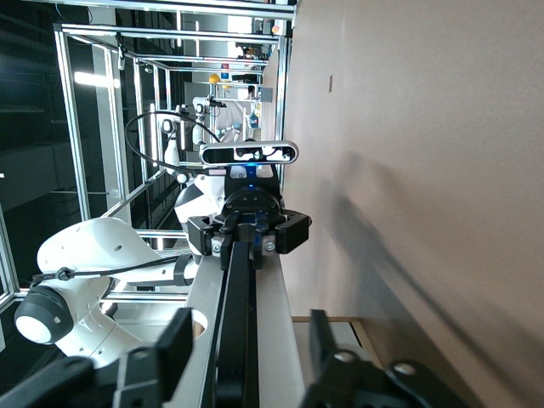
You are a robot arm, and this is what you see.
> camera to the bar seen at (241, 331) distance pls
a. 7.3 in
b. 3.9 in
a. 7.3 in
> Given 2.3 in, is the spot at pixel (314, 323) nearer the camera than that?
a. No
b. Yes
a. No
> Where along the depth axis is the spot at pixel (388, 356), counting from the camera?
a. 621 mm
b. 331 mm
b. 331 mm
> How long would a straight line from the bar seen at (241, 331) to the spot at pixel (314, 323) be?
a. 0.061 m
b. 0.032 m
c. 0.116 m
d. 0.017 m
a. 0.061 m
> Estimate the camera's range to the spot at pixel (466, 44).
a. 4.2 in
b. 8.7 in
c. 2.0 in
b. 8.7 in
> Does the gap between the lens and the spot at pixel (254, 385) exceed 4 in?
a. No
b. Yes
b. Yes
